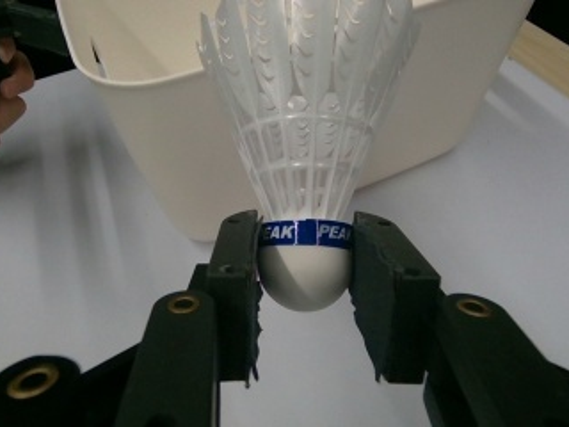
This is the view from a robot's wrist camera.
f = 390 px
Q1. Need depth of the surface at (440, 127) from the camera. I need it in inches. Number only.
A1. 10.7

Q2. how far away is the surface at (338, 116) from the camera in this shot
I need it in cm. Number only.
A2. 8.1

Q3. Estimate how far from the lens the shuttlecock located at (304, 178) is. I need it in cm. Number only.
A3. 8.2

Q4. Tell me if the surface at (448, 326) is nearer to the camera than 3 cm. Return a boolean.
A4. false

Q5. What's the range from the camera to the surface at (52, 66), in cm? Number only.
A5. 43.1

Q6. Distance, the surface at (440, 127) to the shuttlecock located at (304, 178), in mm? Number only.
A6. 222

